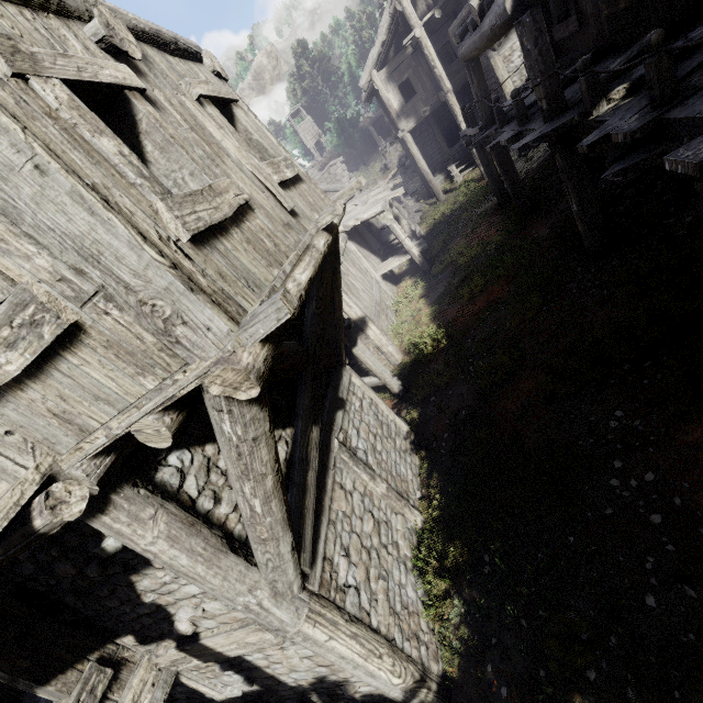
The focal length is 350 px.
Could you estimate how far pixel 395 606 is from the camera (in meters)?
5.37

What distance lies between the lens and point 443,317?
41.0 ft

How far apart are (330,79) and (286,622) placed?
77133mm

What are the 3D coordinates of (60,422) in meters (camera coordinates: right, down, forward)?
(-2.31, 0.56, 2.79)

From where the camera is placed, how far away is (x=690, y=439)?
4.29 meters

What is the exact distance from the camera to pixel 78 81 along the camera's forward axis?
245 centimetres

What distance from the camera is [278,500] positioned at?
3113 mm

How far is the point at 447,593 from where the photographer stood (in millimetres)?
6090

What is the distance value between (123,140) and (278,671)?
6.51m

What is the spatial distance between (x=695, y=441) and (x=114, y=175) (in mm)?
6413

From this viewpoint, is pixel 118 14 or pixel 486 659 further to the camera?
pixel 486 659

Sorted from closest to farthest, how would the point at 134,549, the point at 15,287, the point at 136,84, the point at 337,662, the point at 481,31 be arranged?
1. the point at 15,287
2. the point at 136,84
3. the point at 134,549
4. the point at 337,662
5. the point at 481,31

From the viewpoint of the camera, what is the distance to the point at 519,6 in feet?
19.7

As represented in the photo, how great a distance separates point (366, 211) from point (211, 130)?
12.3m

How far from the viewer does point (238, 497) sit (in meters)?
3.02

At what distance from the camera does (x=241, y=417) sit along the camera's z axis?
249 cm

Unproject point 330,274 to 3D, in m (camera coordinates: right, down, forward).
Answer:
(-0.35, -1.26, 5.74)

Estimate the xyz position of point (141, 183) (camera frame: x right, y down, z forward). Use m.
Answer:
(-1.43, -1.14, 2.39)

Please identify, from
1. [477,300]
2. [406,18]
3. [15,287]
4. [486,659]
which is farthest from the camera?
[406,18]

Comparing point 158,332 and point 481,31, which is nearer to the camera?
point 158,332

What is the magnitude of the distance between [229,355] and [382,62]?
2473cm

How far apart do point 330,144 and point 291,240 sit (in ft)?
168

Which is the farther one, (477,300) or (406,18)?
(406,18)
